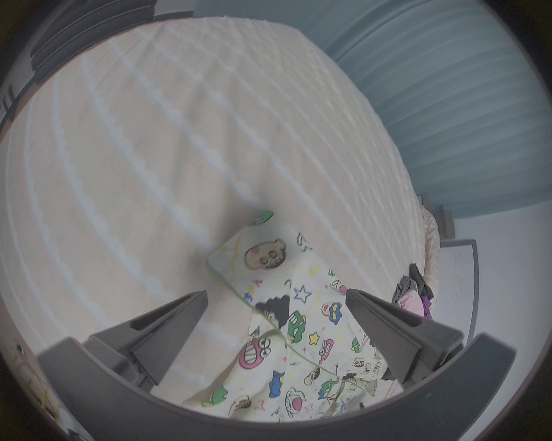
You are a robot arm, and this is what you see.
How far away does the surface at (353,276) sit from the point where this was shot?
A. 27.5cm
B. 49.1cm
A.
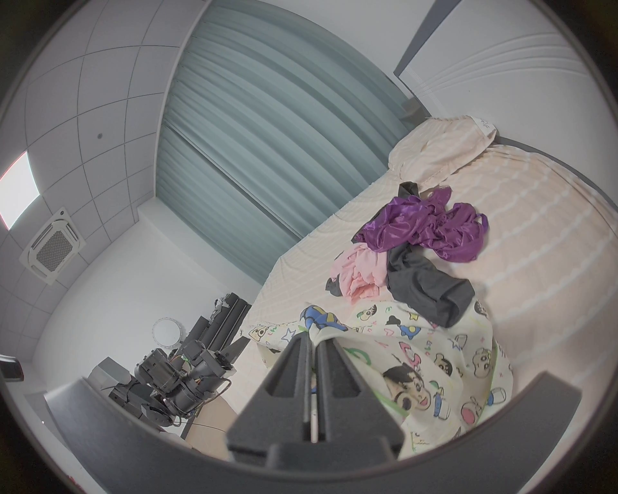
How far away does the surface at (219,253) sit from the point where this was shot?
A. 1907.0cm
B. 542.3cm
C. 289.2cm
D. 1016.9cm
C.
